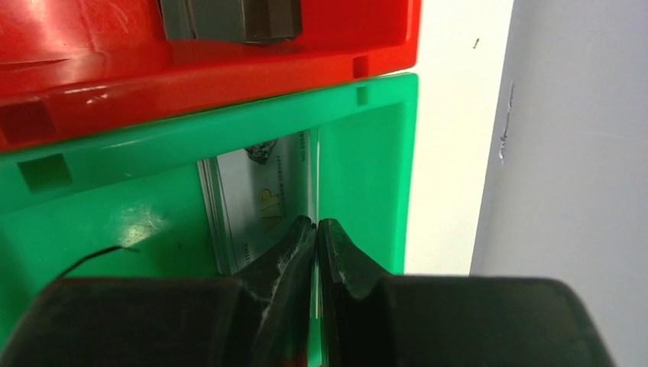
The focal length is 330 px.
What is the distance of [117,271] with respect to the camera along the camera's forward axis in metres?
0.150

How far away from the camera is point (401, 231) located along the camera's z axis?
16.1 centimetres

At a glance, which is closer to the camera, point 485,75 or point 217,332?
point 217,332

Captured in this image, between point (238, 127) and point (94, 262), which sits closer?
point (238, 127)

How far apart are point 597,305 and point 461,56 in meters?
0.352

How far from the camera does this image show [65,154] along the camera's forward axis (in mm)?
63

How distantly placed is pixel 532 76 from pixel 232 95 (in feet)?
1.346

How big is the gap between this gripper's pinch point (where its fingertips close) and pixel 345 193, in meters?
0.030

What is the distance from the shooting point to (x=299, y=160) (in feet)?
0.588

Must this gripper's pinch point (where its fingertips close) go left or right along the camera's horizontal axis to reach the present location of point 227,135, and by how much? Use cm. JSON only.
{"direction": "left", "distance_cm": 2.2}

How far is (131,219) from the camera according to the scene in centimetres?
14.8

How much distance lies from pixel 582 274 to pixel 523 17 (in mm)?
313

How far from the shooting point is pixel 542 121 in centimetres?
38.6

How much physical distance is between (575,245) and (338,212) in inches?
14.86

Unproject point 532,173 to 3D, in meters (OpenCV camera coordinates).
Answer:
(0.268, -0.010, 0.414)

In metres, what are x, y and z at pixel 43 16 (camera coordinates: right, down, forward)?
(-0.093, -0.055, 0.109)

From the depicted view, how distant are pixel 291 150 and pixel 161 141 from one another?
0.338 ft

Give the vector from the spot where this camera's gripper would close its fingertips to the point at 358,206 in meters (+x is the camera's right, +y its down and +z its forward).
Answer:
(0.022, -0.006, 0.019)

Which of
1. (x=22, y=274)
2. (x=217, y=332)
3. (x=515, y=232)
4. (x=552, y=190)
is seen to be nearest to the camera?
(x=217, y=332)

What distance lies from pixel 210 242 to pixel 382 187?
9.7cm

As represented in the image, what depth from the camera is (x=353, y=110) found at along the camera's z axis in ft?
0.371

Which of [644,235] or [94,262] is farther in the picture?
[644,235]

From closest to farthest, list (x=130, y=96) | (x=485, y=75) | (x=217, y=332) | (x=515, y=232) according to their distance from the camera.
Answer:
(x=217, y=332) < (x=130, y=96) < (x=485, y=75) < (x=515, y=232)

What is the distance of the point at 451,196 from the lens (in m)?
0.372

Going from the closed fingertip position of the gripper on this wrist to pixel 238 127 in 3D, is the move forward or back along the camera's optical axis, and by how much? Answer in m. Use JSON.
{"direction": "back", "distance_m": 0.064}

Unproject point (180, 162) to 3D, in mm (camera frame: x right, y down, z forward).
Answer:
(-34, -5, 79)

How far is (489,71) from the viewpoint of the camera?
34.3 centimetres
